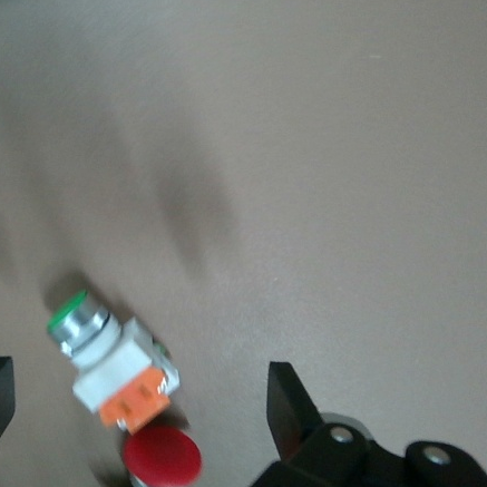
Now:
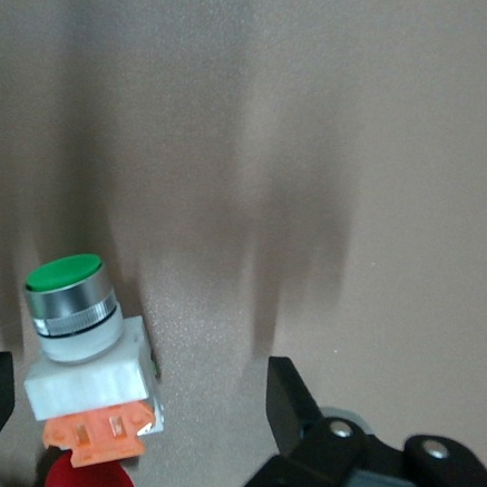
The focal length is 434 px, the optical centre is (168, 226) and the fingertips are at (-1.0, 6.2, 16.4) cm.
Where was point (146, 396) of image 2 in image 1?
[150, 362]
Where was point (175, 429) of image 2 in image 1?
[191, 383]
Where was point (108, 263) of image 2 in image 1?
[95, 294]
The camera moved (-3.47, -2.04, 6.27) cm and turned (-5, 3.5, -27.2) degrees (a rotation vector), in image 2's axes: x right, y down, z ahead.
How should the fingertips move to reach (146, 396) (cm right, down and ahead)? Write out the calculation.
Match in image 1: (150, 362)
Lens distortion: small
Without the rotation = (150, 362) rotated by (5, -3.5, 27.2) degrees = (74, 295)
Disparity in y = 295 − 396 = -101 px
Pixels from centre = 295 − 226 = 69 px
Depth = (focal length × move down − pixels from centre × move ahead) ÷ disparity = (434 × (-2.04) − 69 × 6.27) ÷ (-101) = (-885.36 − 432.63) ÷ (-101) = -1317.99 ÷ (-101) = 13.0 cm
Right of the camera = (x − centre x) × depth ÷ focal length = (146 − 168) × 13.0 ÷ 434 = -0.7 cm
Down from the camera = (y − centre y) × depth ÷ focal length = (396 − 226) × 13.0 ÷ 434 = 5.1 cm
From the fingertips = (right, down, depth) − fingertips = (-0.7, 5.1, 13.0) − (-1.0, 6.2, 16.4) = (0.3, -1.1, -3.4) cm
Would closing now pinch that exact spot? maybe
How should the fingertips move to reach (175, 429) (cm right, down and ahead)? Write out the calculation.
Match in image 1: (191, 383)
Lens distortion: small
Without the rotation = (191, 383) rotated by (5, -3.5, 27.2) degrees = (101, 330)
Disparity in y = 330 − 429 = -99 px
Pixels from centre = 330 − 226 = 104 px
Depth = (focal length × move down − pixels from centre × move ahead) ÷ disparity = (434 × (-2.04) − 104 × 6.27) ÷ (-99) = (-885.36 − 652.08) ÷ (-99) = -1537.44 ÷ (-99) = 15.5 cm
Right of the camera = (x − centre x) × depth ÷ focal length = (175 − 168) × 15.5 ÷ 434 = 0.2 cm
Down from the camera = (y − centre y) × depth ÷ focal length = (429 − 226) × 15.5 ÷ 434 = 7.2 cm
From the fingertips = (right, down, depth) − fingertips = (0.2, 7.2, 15.5) − (-1.0, 6.2, 16.4) = (1.2, 1.0, -0.9) cm
Would closing now pinch that exact spot? maybe
